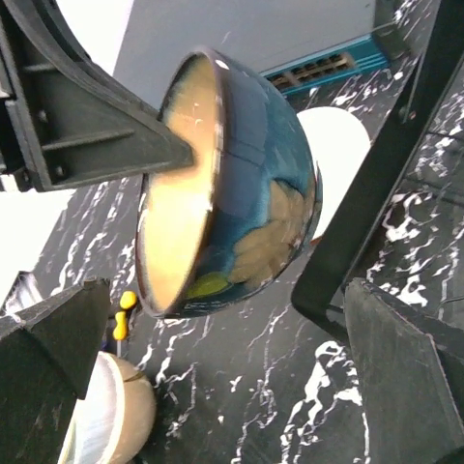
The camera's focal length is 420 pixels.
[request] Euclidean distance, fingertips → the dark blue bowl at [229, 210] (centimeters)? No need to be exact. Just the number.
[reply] 3
